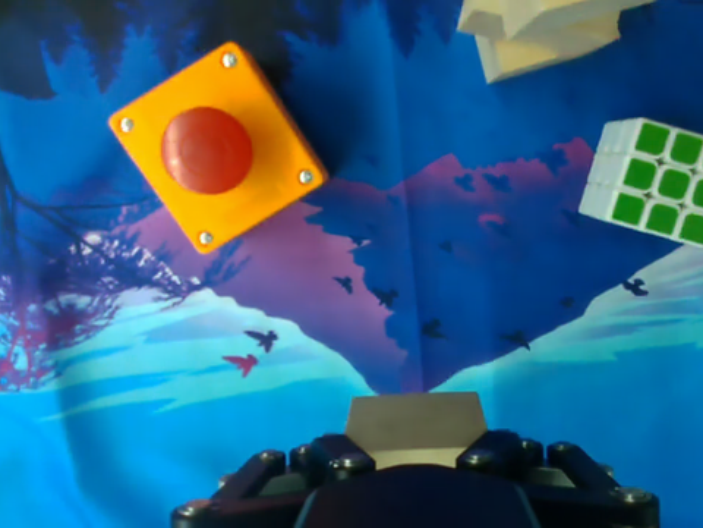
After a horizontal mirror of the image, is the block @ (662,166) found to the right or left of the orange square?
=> Left
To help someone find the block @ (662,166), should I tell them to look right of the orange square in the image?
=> Yes
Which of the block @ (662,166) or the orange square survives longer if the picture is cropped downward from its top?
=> The block
